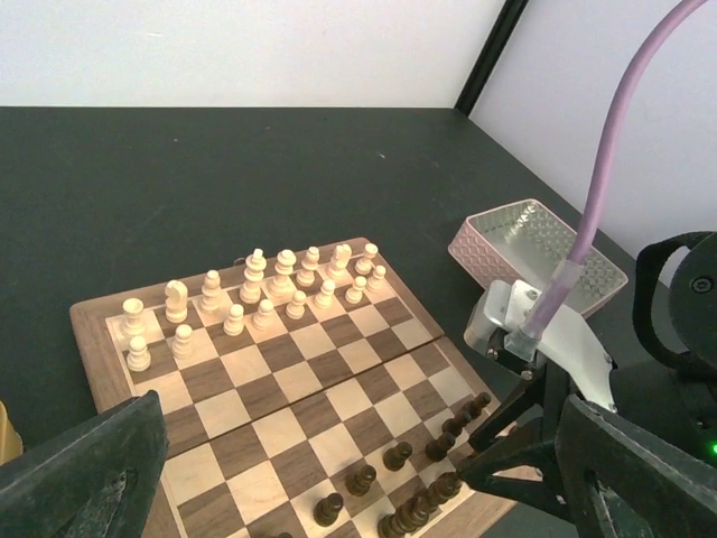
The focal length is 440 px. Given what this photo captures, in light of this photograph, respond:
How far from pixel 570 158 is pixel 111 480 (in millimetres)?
895

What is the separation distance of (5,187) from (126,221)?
11.3cm

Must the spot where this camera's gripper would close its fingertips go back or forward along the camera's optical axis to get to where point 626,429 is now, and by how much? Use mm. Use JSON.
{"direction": "back", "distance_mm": 21}

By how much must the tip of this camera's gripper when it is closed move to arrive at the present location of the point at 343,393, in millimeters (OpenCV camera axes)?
(-14, 64, 253)

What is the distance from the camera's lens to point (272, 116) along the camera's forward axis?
671mm

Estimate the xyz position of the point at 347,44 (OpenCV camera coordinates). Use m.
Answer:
(-0.020, -0.375, 0.720)

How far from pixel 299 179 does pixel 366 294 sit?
0.714 feet

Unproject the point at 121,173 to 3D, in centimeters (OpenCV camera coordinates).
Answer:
(-26.3, -10.9, 48.0)

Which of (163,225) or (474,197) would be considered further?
(474,197)

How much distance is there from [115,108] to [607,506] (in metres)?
0.652

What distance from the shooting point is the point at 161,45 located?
1.875 feet

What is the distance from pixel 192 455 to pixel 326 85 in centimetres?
65.1

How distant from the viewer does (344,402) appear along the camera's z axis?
13.51 inches

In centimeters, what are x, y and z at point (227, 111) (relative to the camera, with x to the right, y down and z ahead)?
(-19.4, -23.5, 64.0)

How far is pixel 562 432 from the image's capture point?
0.306 ft

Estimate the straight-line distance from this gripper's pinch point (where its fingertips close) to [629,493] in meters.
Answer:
0.050

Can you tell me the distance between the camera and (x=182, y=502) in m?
0.263

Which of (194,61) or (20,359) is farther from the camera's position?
(194,61)

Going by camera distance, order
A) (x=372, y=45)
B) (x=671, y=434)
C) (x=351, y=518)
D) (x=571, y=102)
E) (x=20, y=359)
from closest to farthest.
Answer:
(x=671, y=434) → (x=351, y=518) → (x=20, y=359) → (x=372, y=45) → (x=571, y=102)

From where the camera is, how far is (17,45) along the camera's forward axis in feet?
1.620

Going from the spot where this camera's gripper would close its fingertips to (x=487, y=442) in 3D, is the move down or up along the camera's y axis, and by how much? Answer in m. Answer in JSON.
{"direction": "down", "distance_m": 0.079}

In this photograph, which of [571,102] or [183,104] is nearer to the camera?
[183,104]

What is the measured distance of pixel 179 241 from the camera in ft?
1.436

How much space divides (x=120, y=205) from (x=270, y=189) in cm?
16.8

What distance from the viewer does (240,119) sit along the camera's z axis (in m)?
0.636

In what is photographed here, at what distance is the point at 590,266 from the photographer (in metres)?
0.597

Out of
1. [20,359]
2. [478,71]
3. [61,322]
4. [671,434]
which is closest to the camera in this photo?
[671,434]
